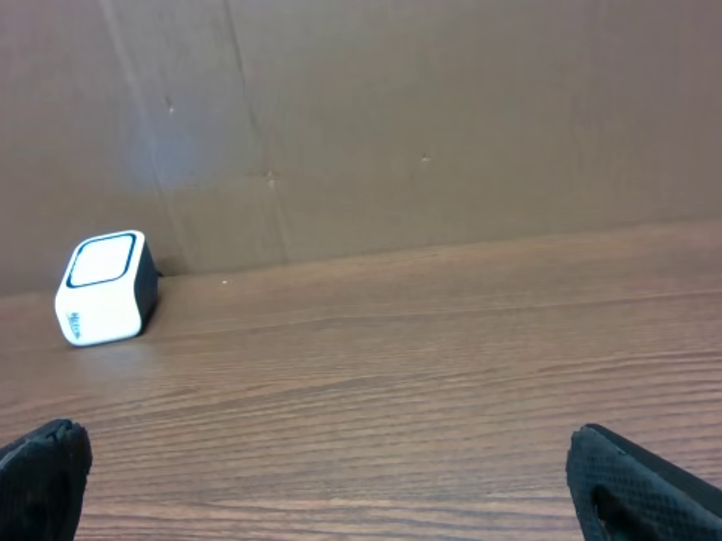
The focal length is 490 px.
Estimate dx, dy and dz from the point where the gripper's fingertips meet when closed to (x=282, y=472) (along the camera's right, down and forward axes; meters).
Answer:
(-0.049, 0.104, 0.236)

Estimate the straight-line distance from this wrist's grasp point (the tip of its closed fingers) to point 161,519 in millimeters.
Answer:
280

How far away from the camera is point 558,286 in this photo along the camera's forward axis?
1.628 ft

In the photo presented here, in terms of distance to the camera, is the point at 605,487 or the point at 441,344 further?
the point at 441,344

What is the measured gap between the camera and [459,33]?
52.6 cm

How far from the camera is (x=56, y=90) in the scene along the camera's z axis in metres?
0.585

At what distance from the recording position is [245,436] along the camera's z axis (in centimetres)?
36.8

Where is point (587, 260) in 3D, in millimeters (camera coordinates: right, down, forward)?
(243, -11, 536)

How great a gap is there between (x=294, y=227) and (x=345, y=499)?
1.298ft

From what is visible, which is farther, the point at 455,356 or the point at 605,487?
the point at 455,356

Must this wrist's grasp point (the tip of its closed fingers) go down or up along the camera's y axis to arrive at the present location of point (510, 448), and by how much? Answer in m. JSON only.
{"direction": "down", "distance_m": 0.082}

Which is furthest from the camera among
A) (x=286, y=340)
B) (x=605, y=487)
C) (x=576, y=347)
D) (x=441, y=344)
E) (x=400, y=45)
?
(x=400, y=45)

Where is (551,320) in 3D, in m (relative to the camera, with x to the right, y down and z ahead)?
(0.170, 0.045, 0.444)

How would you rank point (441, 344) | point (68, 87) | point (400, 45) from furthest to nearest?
point (68, 87) → point (400, 45) → point (441, 344)

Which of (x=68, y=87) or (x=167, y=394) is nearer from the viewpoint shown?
(x=167, y=394)

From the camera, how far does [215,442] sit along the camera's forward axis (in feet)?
1.200

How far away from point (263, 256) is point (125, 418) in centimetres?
29.8

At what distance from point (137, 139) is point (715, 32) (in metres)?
0.654

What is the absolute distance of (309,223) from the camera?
0.633 metres

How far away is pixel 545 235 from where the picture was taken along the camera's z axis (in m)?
0.612

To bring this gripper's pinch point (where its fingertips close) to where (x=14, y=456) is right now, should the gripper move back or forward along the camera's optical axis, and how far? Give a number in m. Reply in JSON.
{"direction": "back", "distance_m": 0.023}

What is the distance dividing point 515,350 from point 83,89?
0.579 metres

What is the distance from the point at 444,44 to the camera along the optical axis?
1.743 feet

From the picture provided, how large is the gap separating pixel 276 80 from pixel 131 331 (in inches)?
12.99

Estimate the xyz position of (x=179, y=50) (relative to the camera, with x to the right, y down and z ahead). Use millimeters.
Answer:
(-211, -256, 553)

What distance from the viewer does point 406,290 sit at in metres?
0.538

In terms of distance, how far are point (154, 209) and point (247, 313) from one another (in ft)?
0.725
